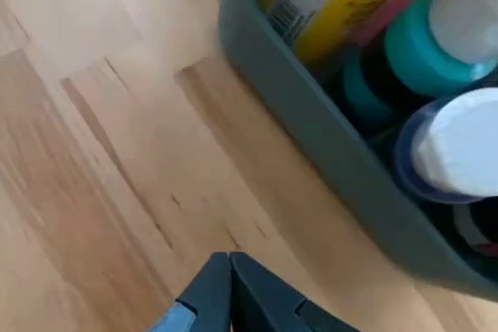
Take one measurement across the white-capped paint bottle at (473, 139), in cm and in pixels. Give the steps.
Real size ~ 2.9 cm
Edges: (463, 95), (488, 197)
Size in pixels = sqrt((488 - 463)**2 + (197 - 95)**2) = 105 px
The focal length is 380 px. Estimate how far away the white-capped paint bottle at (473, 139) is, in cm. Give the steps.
Distance from the camera = focal length * real size / size in pixels = 380 * 2.9 / 105 = 10.5 cm
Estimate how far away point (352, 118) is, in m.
0.153
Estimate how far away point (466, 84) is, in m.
0.117
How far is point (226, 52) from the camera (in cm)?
18.4
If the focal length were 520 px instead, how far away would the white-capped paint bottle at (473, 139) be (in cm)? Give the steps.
Distance from the camera = focal length * real size / size in pixels = 520 * 2.9 / 105 = 14.4 cm
